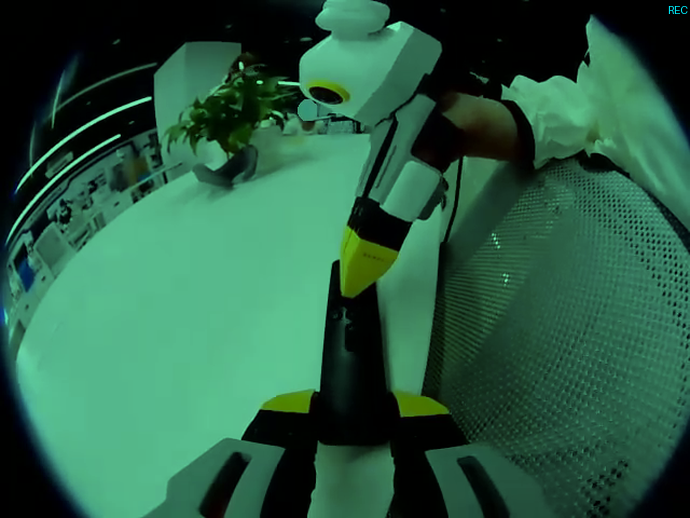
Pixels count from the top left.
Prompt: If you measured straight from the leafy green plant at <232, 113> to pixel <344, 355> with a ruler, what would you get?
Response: Roughly 59.4 centimetres.

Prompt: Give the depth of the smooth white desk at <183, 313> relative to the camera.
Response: Roughly 17.2 centimetres.

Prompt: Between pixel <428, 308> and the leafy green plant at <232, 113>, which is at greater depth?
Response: The leafy green plant at <232, 113>.

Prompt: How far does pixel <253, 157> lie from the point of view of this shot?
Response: Roughly 46.7 centimetres.

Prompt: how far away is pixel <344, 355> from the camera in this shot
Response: Roughly 13.3 centimetres.

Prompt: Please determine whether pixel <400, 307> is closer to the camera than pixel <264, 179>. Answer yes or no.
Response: Yes.

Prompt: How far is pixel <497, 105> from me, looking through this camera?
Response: Roughly 10.4 centimetres.

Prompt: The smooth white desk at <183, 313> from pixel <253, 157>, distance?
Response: Roughly 45.2 centimetres.

